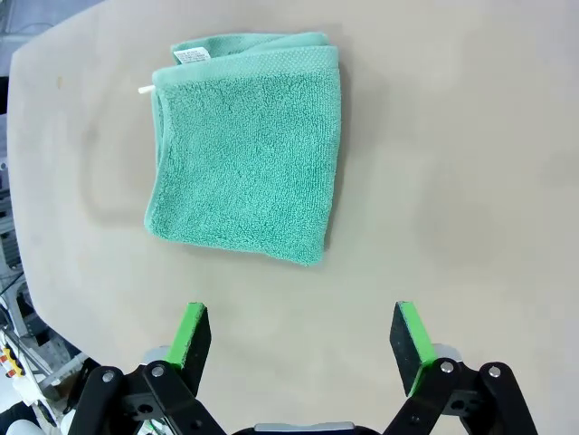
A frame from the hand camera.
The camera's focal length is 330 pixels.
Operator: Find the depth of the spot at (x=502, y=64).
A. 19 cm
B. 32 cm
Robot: A
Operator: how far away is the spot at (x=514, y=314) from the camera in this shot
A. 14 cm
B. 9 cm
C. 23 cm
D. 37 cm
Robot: C
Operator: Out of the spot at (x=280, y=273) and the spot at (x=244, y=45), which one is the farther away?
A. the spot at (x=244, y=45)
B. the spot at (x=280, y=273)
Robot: B
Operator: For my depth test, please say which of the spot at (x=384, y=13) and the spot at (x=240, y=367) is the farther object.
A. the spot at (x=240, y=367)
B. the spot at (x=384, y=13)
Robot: A
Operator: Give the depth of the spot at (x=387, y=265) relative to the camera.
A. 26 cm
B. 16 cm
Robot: A
